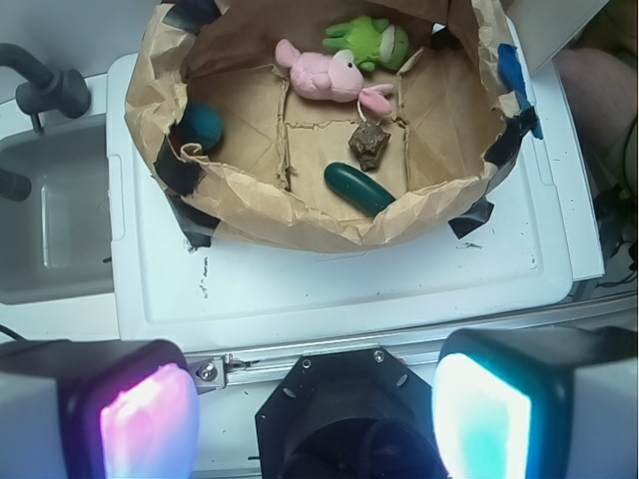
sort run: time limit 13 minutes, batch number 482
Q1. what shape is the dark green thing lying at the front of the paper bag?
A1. long and rounded, like a capsule

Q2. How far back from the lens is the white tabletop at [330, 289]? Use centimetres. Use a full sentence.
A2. From the viewpoint of this photo, the white tabletop at [330, 289] is 28.5 cm away.

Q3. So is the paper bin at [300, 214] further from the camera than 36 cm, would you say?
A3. no

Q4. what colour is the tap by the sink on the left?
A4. dark grey

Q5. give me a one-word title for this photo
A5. toys

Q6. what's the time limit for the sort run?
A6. 13 minutes

